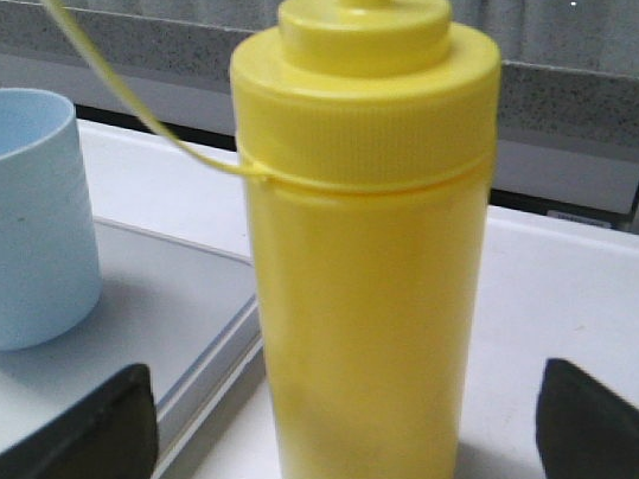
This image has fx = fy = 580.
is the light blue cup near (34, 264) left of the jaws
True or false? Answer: True.
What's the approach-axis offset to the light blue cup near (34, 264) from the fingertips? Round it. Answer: 4 inches.
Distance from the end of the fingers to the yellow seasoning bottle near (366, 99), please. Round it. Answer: 2 inches.
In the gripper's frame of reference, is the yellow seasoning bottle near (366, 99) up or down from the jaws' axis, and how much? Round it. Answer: 2 inches up.
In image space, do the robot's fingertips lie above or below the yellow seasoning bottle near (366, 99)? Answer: Below.
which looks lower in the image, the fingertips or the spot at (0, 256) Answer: The fingertips.
